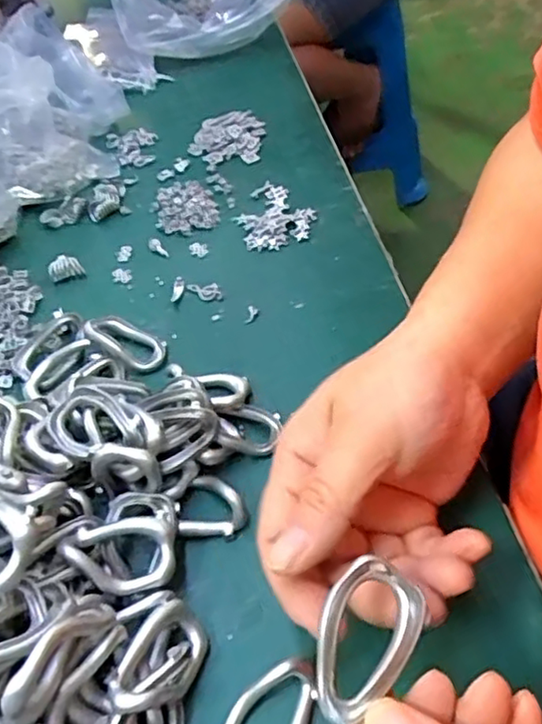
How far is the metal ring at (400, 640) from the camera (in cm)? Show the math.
Opposite edges: (397, 569), (324, 717)
Actual size: about 5.0 cm
Size in pixels = sqrt((397 - 324)^2 + (717 - 569)^2) = 165 px
Focal length: about 630 px
Distance = focal length * actual size / size in pixels = 630 * 5.0 / 165 = 19.1 cm
